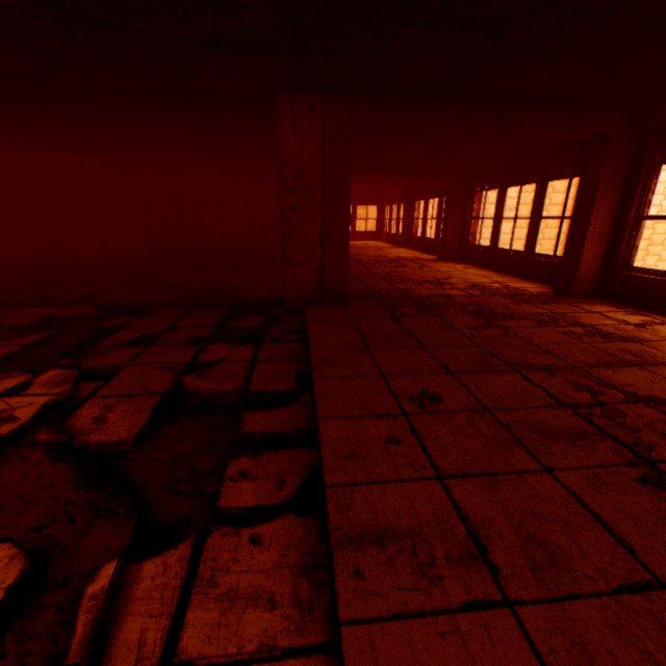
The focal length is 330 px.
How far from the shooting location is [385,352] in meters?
3.10

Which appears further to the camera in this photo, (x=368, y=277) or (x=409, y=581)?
(x=368, y=277)

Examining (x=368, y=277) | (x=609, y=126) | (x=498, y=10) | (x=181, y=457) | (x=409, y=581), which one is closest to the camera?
(x=409, y=581)

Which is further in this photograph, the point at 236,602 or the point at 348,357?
the point at 348,357

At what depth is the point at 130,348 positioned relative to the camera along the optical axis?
341 cm

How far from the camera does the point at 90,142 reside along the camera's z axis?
6922 millimetres

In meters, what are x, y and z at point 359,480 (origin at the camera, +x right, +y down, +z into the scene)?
(0.13, 0.70, 1.57)

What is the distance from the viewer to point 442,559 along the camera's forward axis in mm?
1210

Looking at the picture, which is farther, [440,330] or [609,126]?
[609,126]

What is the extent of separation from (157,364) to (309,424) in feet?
5.37

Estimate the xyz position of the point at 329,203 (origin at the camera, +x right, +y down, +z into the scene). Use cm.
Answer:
(-5, -179, 461)

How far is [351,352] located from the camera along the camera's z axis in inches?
122

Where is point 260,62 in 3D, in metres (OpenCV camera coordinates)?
(-0.72, -2.70, 3.32)

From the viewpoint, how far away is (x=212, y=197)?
8938mm

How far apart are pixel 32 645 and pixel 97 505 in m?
0.57

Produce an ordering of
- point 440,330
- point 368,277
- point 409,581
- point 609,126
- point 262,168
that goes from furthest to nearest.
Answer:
point 262,168
point 368,277
point 609,126
point 440,330
point 409,581

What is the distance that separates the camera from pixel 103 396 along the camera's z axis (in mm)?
2441

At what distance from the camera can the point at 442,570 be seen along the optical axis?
1.17 meters

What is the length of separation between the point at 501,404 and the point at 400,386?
0.68m

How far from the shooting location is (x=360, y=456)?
68.2 inches

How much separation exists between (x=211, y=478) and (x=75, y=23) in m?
3.67

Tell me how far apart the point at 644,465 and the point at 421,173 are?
9217mm

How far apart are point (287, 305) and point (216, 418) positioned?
113 inches
